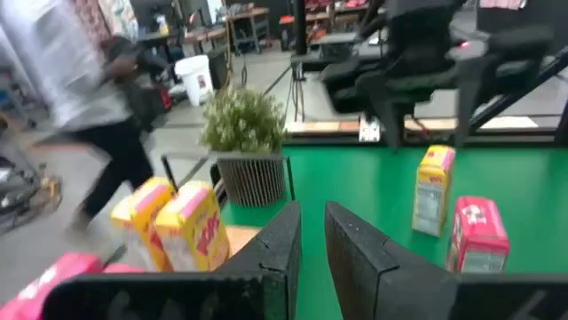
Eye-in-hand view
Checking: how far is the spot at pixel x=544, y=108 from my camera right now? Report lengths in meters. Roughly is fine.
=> 2.40 meters.
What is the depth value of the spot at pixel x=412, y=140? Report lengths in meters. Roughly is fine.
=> 0.71 meters.
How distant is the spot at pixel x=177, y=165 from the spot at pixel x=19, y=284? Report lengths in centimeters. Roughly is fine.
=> 125 centimeters.
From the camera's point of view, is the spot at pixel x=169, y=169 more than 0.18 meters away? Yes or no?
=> Yes.
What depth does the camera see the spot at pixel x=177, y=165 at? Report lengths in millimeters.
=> 2517 millimeters.
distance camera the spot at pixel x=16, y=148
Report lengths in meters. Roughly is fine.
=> 3.04 meters.
